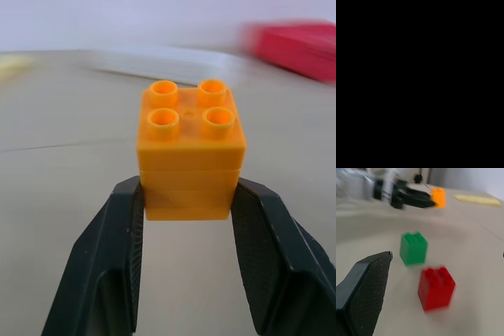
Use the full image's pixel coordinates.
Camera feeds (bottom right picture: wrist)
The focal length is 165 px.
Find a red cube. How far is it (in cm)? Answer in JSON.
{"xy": [435, 287], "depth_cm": 17.1}
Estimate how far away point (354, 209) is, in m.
0.38
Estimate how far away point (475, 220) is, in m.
0.48
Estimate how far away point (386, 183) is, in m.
0.34
